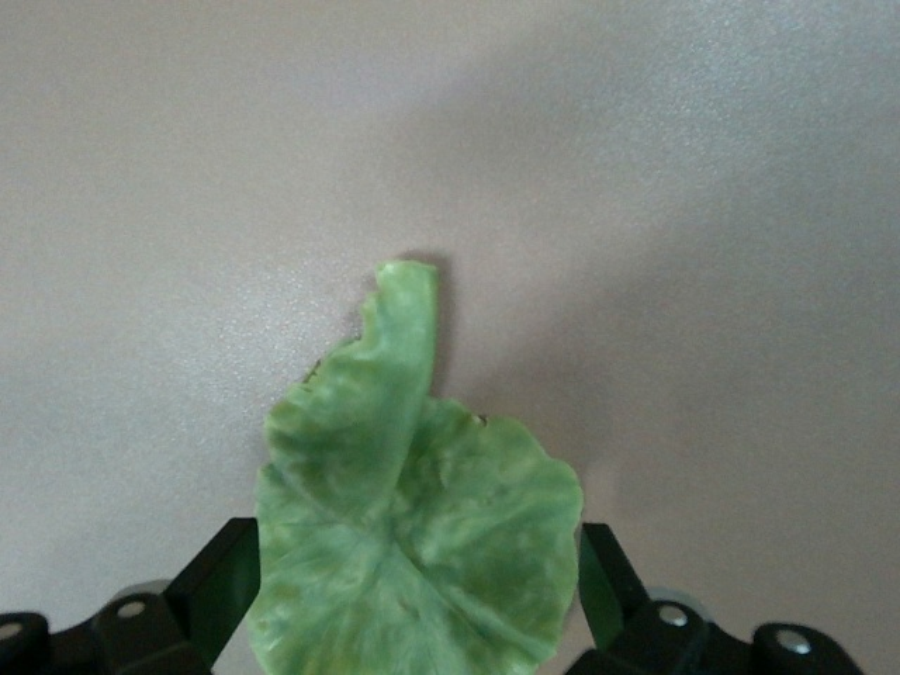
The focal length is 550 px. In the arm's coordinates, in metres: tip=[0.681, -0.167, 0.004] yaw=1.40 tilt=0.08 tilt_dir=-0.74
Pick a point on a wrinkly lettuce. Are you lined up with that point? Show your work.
Wrinkly lettuce: pixel (416, 516)
Going straight down, the gripper lands at: (421, 543)
Gap right in the image ≈ -0.001 m
Gap up in the image ≈ 0.009 m
Image right, in the arm's axes = (cos(yaw), sin(yaw)) = (cos(1.40), sin(1.40)) = (0.170, 0.985)
Image up, in the arm's axes = (-sin(yaw), cos(yaw)) = (-0.985, 0.170)
Move = gap right · image right + gap up · image up = -0.001 · (0.170, 0.985) + 0.009 · (-0.985, 0.170) = (-0.009, 0.001) m
Target = tip + move = (0.681, -0.167) + (-0.009, 0.001) = (0.672, -0.166) m
Length of the move = √((-0.009)² + 0.001²) = 0.009 m
Lined up (within 0.02 m)? 0.009 < 0.02, so yes
